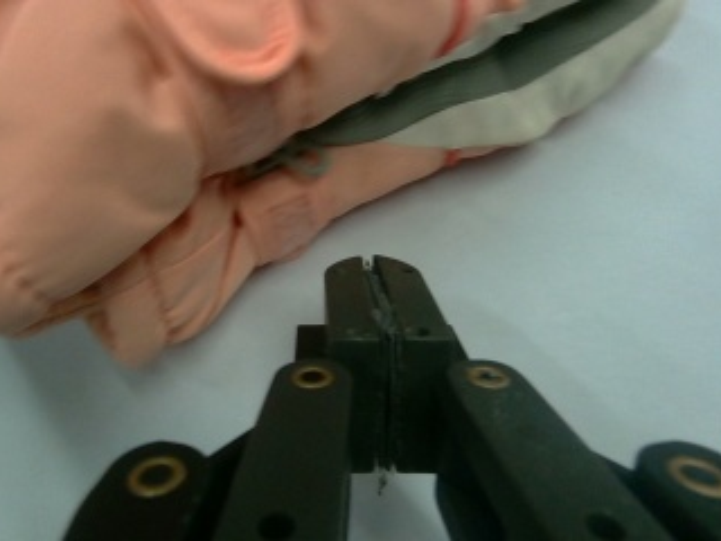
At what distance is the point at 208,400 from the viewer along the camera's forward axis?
0.148 metres

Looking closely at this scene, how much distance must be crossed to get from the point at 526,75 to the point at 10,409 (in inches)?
8.02

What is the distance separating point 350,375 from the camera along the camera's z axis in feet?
0.241

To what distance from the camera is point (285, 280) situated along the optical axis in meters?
0.164

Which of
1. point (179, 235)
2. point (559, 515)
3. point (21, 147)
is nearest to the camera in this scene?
point (559, 515)

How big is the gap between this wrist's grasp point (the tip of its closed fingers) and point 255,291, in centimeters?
6.2

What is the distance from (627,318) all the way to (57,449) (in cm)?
17.8

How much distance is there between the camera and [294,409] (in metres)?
0.067

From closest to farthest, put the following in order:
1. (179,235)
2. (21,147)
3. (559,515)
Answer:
1. (559,515)
2. (21,147)
3. (179,235)

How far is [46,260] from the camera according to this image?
91 millimetres

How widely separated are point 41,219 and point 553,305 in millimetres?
137

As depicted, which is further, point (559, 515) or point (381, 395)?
point (381, 395)

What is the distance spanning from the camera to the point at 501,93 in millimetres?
162

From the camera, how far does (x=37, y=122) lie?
7.4 cm

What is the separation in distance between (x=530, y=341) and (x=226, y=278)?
92mm

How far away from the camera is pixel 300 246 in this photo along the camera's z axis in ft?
0.544

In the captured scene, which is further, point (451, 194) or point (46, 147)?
point (451, 194)

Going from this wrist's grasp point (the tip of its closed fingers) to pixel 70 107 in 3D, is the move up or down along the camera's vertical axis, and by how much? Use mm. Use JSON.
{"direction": "up", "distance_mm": 40}

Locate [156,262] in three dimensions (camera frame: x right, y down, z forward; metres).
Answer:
(-0.056, -0.002, 0.129)

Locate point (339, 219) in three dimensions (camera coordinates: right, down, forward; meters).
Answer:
(-0.008, -0.018, 0.172)

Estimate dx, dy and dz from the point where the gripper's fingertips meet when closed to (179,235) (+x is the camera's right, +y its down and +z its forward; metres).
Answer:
(-0.051, -0.018, 0.018)

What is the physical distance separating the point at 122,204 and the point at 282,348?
0.067 meters

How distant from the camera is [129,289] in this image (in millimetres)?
126

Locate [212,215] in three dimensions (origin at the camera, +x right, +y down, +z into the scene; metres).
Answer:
(-0.043, -0.016, 0.139)

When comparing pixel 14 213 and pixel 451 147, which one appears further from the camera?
pixel 451 147

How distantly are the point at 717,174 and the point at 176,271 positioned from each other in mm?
174

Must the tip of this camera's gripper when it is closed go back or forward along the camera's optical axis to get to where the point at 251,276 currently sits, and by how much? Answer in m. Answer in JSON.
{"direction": "forward", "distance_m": 0.054}
